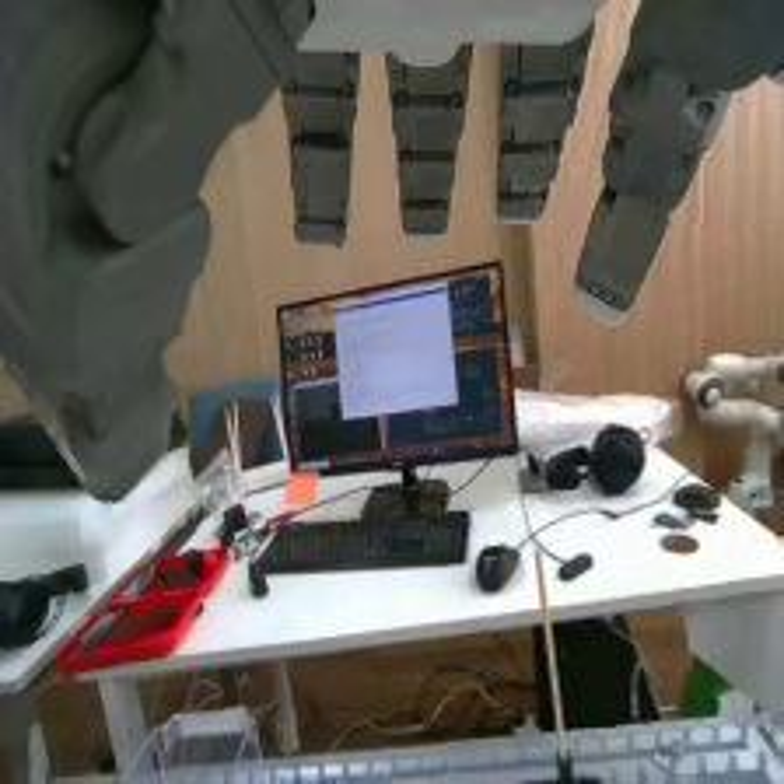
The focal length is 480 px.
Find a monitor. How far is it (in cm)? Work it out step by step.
Pixel: (411, 372)
Edge pixels: (285, 389), (508, 369)
Apparent size = √((508 − 285)² + (389 − 369)²) = 224 px
Physical size ≈ 51.8 cm
Depth = focal length × physical size / apparent size = 480 × 51.8 / 224 = 111.0 cm
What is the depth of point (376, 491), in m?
1.18
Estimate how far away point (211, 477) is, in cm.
116.9
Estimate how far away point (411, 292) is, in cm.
107.1
